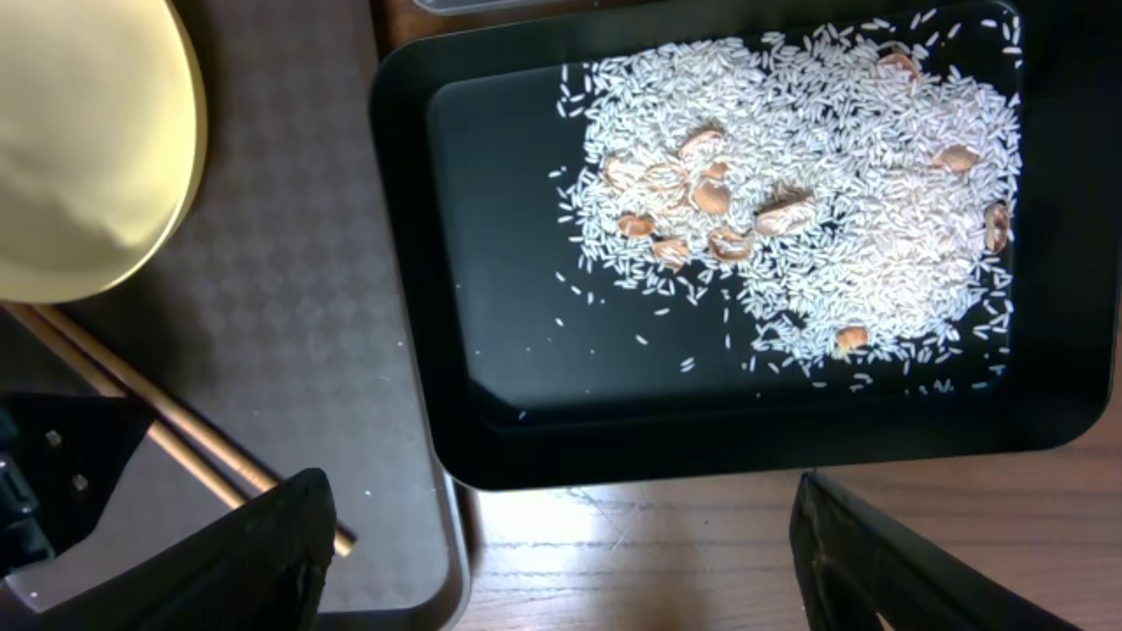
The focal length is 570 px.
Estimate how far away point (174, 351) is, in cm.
29.1
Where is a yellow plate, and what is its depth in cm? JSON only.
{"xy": [102, 104], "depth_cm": 26.3}
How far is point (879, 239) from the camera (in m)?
0.246
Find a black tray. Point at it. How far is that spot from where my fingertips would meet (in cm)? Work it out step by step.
Where the fingertips would meet: pixel (554, 522), depth ≈ 9.5 cm
Black tray: pixel (624, 419), depth ≈ 27.8 cm
Forward = object depth − fingertip depth = 27.8 − 9.5 = 18.3 cm
Right of the fingertips ≈ 3.4 cm
Down from the fingertips ≈ 1.7 cm
Total distance = √(forward² + right² + down²) = √(18.3² + 3.4² + 1.7²) = 18.7 cm
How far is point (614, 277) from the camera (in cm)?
26.1
